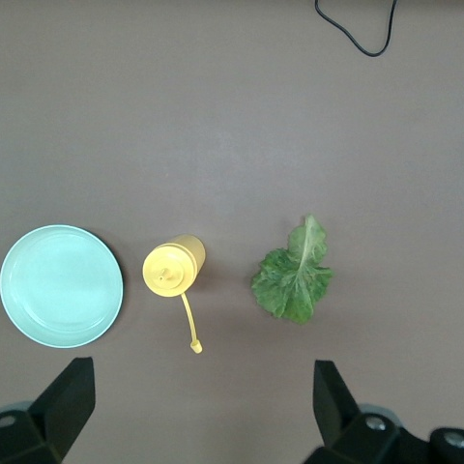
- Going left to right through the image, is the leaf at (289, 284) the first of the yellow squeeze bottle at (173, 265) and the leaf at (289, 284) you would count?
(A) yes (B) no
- (B)
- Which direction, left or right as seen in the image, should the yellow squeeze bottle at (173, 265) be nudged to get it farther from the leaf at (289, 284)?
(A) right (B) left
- (B)
